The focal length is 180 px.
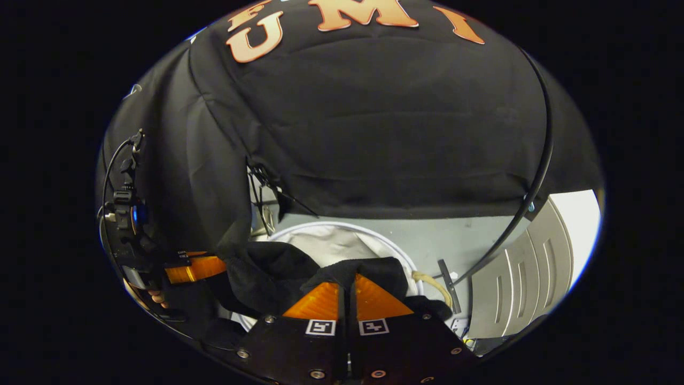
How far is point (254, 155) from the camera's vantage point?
2.740 ft

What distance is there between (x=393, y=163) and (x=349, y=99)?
0.40 meters

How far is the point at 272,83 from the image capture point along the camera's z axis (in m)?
0.53

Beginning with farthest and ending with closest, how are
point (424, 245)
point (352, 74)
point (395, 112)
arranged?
point (424, 245), point (395, 112), point (352, 74)

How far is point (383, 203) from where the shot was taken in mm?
1046

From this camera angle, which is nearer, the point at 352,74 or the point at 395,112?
the point at 352,74

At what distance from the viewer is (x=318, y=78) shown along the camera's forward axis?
0.51 m

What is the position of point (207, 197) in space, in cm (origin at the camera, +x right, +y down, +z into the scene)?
(-76.9, 0.6, 74.3)

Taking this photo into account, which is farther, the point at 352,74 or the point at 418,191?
the point at 418,191

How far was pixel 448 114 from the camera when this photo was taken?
538 mm

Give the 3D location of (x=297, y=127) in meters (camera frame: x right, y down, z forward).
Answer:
(-0.212, -0.364, 0.715)

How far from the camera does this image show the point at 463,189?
843mm

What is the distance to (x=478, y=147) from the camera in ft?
2.02

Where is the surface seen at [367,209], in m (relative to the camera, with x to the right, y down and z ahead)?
(0.160, 0.099, 1.107)

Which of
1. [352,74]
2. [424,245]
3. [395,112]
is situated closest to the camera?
[352,74]

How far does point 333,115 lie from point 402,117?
288mm

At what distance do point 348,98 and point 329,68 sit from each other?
0.541ft

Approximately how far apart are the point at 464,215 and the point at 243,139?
57.06 inches

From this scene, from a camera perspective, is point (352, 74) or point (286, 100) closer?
point (352, 74)

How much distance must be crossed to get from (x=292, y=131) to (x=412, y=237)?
0.96 meters

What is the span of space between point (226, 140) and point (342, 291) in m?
0.90

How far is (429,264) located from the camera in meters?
0.80

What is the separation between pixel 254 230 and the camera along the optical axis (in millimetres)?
1089
